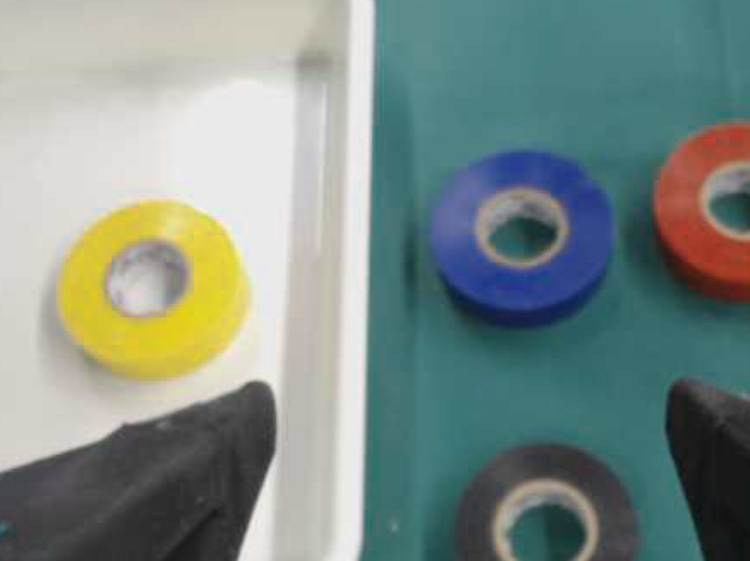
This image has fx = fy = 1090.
(1) How wide does the hand have to open to take the yellow tape roll in millimeters?
Solution: 72
(2) Checking: how far is the yellow tape roll from my camera right now in millimeters?
Solution: 448
